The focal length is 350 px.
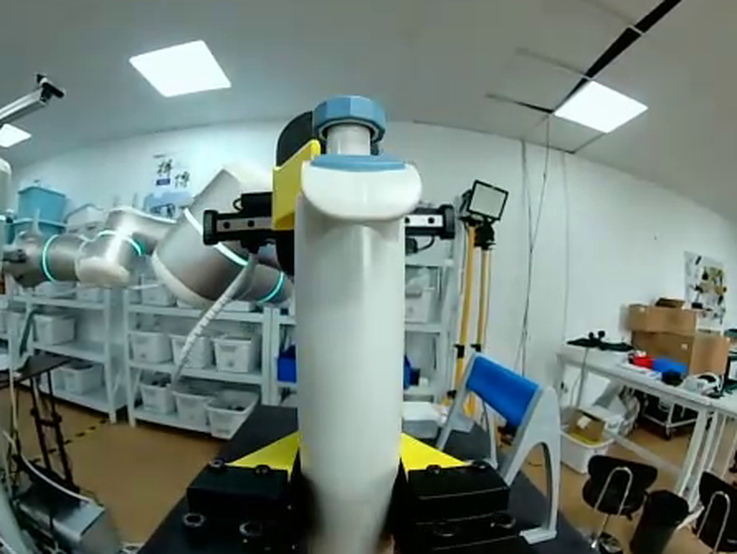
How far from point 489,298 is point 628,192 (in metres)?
2.160

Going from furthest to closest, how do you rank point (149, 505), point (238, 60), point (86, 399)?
1. point (86, 399)
2. point (238, 60)
3. point (149, 505)

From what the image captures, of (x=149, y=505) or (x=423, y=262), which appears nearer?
(x=149, y=505)

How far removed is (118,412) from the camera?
2236 millimetres

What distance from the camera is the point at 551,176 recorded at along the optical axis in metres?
2.888

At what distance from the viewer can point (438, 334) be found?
2.647m

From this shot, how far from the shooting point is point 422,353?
269.3cm

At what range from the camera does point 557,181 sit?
9.479 ft

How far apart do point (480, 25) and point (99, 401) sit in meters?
3.778

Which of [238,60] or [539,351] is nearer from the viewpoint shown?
[238,60]

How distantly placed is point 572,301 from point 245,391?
9.546ft

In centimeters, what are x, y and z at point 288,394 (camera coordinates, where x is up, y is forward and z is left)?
(-86.2, 242.8, 59.1)

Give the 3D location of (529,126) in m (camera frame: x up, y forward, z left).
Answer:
(1.331, 2.610, -1.402)

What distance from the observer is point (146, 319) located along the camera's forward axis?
2.555 m

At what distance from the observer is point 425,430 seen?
85.8 cm

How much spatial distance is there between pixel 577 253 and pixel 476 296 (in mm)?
1184

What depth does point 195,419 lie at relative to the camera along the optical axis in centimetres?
210.7

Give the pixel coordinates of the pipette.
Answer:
[347, 305]
